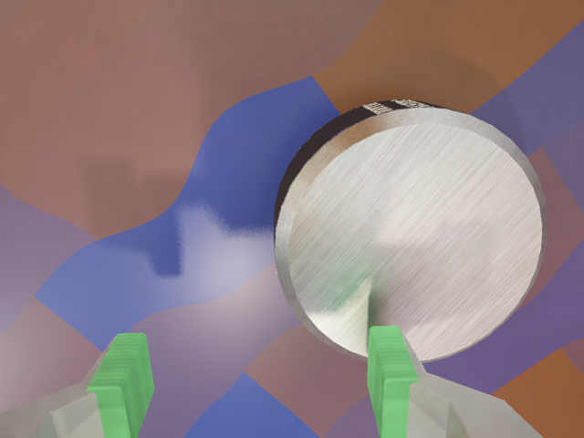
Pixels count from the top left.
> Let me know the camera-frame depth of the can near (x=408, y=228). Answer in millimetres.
146 mm
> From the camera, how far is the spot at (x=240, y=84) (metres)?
0.165 m
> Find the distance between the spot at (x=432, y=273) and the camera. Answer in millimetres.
151 mm
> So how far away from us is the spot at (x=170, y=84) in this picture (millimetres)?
164 mm
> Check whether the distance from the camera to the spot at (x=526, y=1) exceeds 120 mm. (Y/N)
Y
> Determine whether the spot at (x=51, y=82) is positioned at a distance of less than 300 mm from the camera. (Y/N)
Y
